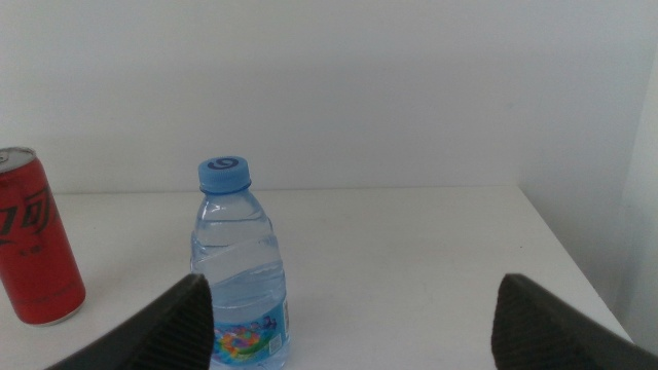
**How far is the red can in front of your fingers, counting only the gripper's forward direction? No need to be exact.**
Around 24 cm

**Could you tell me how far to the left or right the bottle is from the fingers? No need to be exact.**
7 cm to the left

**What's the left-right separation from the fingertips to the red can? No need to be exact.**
25 cm to the left

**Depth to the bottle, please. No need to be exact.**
Around 31 cm

